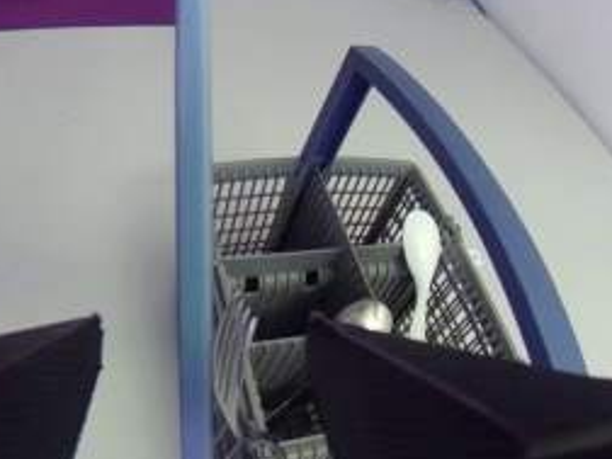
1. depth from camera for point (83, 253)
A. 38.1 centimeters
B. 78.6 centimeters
A. 38.1 centimeters
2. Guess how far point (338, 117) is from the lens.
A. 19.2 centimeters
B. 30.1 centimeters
B. 30.1 centimeters
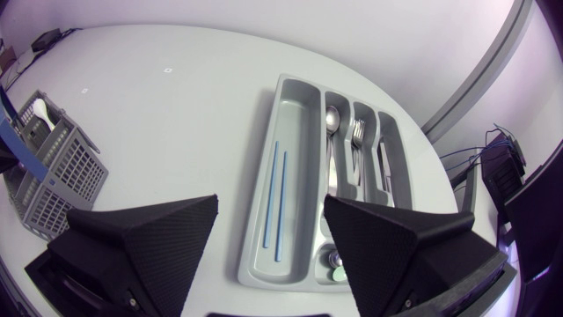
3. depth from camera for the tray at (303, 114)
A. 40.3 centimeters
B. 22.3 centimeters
A. 40.3 centimeters
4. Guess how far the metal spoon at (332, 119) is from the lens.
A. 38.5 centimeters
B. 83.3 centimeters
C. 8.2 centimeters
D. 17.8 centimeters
A. 38.5 centimeters
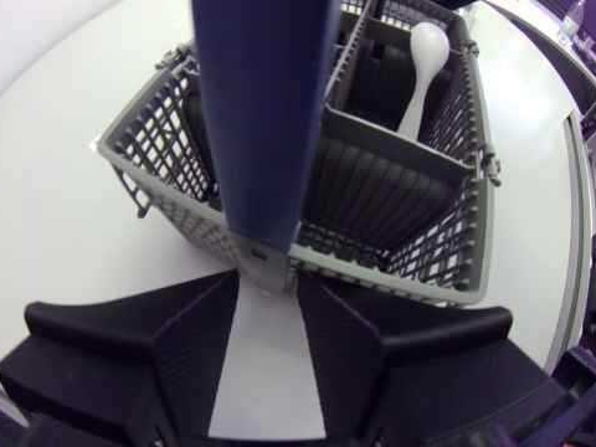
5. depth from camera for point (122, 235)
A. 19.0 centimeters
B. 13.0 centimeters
A. 19.0 centimeters
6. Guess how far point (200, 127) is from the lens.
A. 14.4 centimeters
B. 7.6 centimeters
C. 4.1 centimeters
A. 14.4 centimeters
